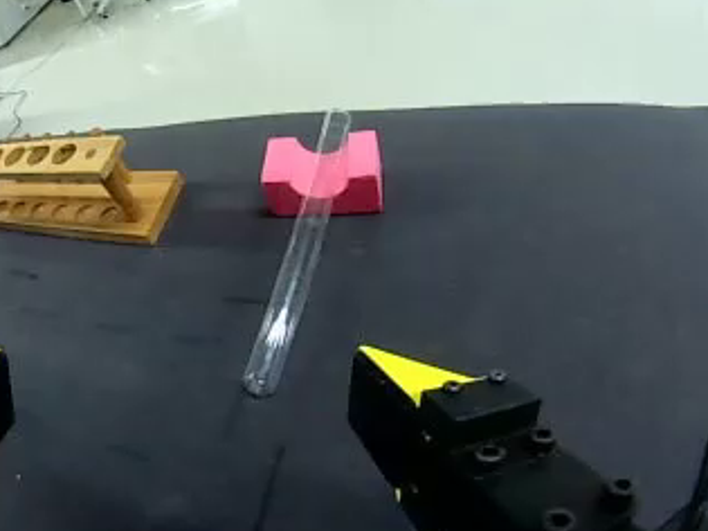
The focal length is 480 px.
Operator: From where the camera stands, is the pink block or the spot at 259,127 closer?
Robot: The pink block
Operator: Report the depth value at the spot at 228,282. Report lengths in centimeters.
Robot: Approximately 31.4 cm
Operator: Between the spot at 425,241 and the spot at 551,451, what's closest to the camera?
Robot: The spot at 551,451
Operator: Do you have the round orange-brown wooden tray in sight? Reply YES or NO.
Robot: NO
